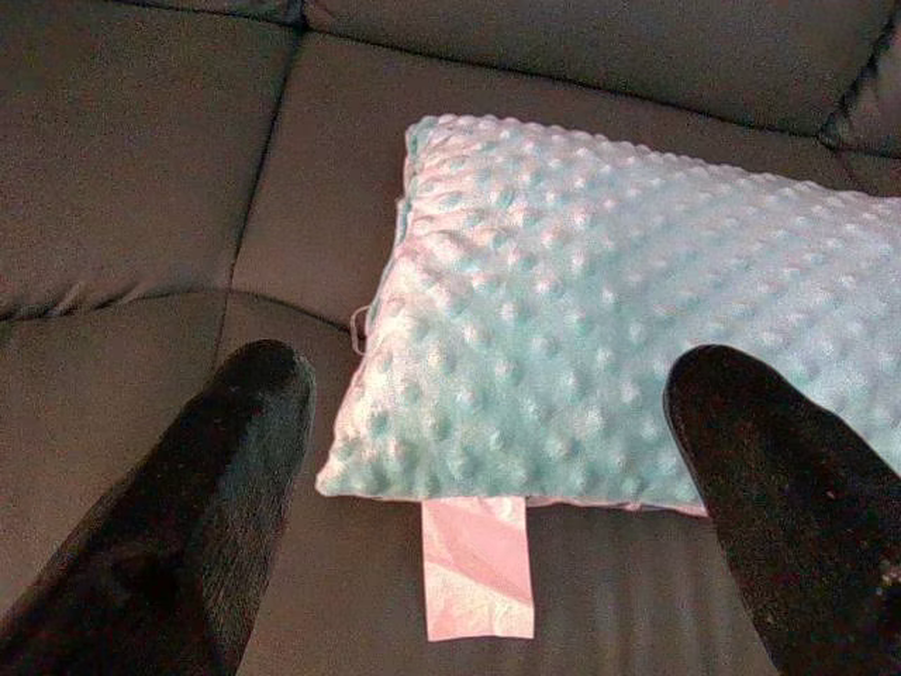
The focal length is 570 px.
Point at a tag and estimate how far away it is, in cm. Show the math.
Position in the image: (479, 572)
Opposite edges: (473, 498), (481, 636)
Size in pixels = √((481 - 473)² + (636 - 498)²) = 138 px
Actual size ≈ 5.7 cm
Depth = focal length × actual size / size in pixels = 570 × 5.7 / 138 = 23.5 cm
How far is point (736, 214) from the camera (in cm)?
30.3
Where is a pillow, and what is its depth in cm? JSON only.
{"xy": [607, 324], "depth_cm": 24.8}
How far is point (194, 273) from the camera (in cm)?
32.1
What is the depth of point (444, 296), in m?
0.253
